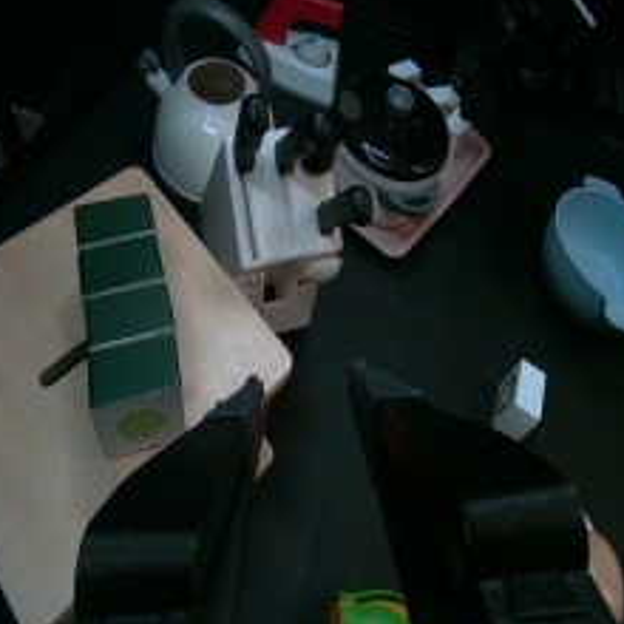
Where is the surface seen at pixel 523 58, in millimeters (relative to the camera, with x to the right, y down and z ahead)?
(197, -178, 420)

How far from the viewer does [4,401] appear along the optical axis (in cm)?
24.0

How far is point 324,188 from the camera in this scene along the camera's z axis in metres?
0.32

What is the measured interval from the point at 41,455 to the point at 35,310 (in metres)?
0.07

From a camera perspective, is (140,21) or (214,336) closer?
(214,336)

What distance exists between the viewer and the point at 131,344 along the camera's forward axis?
0.23m

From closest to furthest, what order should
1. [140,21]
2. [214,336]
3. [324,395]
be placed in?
[214,336], [324,395], [140,21]

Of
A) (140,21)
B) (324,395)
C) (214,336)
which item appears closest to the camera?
(214,336)

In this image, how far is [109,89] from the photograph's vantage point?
510mm

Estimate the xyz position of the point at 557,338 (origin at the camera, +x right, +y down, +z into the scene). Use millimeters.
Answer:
(251, 21, 460)

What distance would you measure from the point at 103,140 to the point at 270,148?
25.7cm

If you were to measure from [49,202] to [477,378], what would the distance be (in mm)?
432

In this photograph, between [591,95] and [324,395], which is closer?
[324,395]

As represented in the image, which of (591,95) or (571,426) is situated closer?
(571,426)

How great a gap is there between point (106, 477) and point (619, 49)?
2.678 feet

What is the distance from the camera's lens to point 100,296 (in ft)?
0.80

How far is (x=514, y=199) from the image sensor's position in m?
0.55

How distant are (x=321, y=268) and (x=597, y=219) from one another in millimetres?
360

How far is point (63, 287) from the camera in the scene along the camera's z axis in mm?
281

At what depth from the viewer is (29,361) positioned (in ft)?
0.83

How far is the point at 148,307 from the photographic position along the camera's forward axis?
243mm

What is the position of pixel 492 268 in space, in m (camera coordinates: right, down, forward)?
(0.196, -0.036, 0.490)

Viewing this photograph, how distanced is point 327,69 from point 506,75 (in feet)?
0.70
